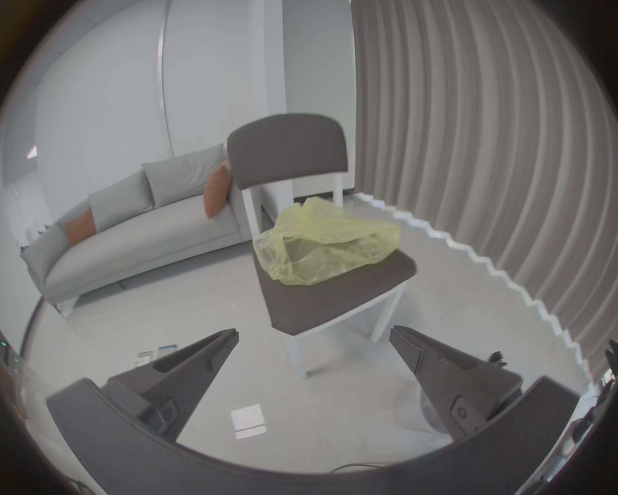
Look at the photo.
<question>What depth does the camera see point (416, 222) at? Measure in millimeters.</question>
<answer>It's roughly 1482 mm from the lens.</answer>
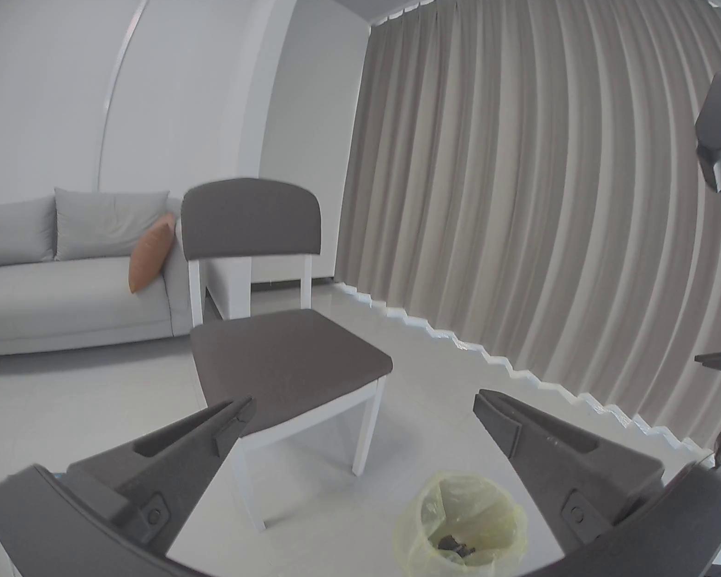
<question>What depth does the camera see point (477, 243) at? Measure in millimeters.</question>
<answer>It's roughly 1459 mm from the lens.</answer>
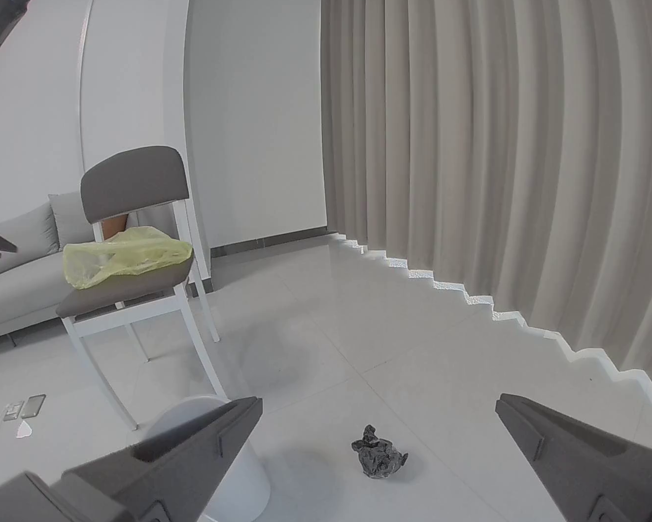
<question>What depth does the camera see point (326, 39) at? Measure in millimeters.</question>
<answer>It's roughly 1911 mm from the lens.</answer>
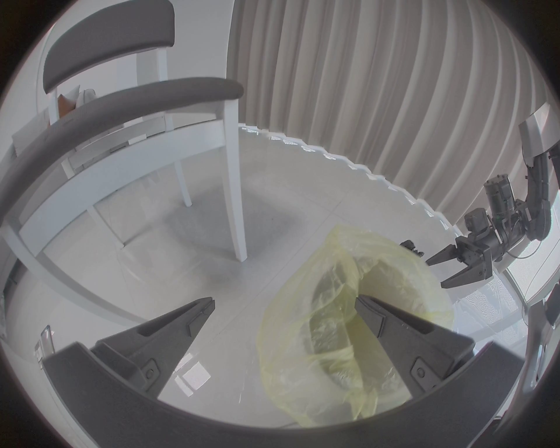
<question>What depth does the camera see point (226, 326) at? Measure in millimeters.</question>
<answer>It's roughly 328 mm from the lens.</answer>
